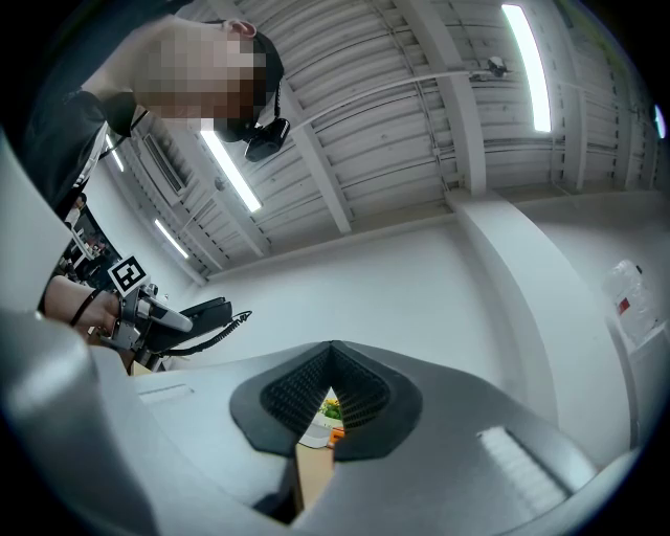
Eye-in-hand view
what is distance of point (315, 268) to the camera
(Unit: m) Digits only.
1.984
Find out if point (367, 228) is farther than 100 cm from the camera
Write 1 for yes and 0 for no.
1
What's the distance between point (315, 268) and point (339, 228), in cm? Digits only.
59.3
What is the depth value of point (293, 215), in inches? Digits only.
93.0
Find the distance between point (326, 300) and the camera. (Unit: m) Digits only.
1.529
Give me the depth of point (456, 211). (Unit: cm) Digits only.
137.6
